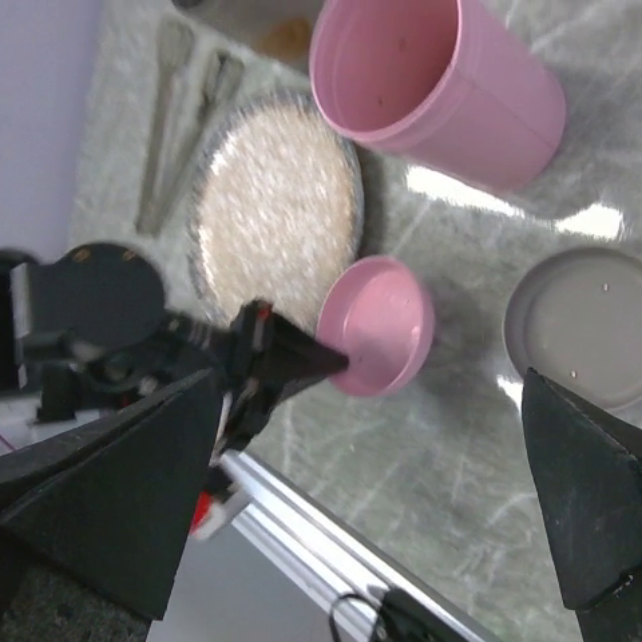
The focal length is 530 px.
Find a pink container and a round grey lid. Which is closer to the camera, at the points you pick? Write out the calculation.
Pink container: at (488, 90), depth ≈ 29.1 cm
Round grey lid: at (593, 317), depth ≈ 37.1 cm
Comparison: 29.1 < 37.1
Closer: pink container
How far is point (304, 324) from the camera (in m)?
0.528
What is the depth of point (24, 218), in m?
0.848
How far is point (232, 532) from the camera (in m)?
0.613
